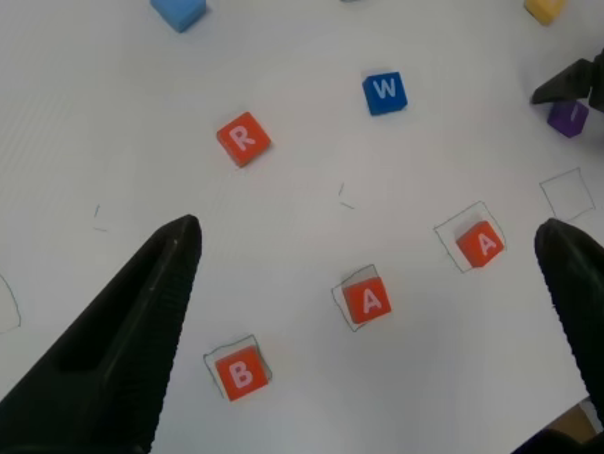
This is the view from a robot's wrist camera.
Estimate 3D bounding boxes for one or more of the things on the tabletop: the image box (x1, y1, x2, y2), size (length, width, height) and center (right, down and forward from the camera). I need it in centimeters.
- blue letter block: [364, 72, 408, 116]; [3.4, 3.1, 1.7]; [6.9, -11.1, 38.1] cm
- red letter block: [457, 221, 504, 267]; [3.2, 3.1, 1.5]; [15.4, 1.5, 38.1] cm

